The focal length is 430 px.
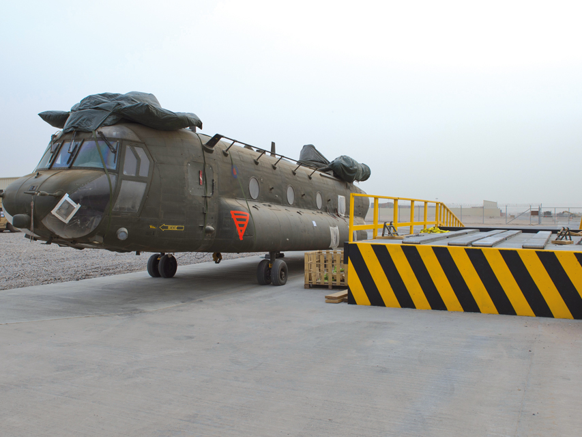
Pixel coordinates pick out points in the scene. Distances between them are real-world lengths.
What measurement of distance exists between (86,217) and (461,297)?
629cm

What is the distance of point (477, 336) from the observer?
214 inches

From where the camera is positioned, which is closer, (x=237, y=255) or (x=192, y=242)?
(x=192, y=242)

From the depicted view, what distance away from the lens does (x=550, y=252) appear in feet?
21.1

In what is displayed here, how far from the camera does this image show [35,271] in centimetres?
1228

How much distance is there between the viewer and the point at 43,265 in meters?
13.7

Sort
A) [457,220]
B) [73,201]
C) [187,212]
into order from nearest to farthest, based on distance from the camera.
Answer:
[73,201]
[187,212]
[457,220]

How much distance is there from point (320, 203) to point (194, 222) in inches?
234

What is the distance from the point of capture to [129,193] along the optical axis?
7.89 m

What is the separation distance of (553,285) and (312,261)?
15.6 ft

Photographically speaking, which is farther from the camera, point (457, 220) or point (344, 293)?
point (457, 220)

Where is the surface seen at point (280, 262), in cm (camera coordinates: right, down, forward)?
(-24, 105, 1037)

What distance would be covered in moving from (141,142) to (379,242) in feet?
15.8

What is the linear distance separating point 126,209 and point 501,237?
744cm

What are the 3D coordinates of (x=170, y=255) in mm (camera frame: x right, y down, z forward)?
(-3179, 986, 11573)

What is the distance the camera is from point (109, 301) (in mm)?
8288

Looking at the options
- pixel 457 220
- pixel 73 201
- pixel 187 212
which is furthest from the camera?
pixel 457 220

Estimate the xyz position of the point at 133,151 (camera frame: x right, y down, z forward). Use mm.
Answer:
(-2895, -1235, 8043)

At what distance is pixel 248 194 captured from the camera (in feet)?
34.4

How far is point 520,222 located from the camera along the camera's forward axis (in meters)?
43.9

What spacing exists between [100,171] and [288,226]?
188 inches

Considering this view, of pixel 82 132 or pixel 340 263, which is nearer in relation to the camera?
pixel 82 132

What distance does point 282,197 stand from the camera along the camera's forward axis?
11952mm
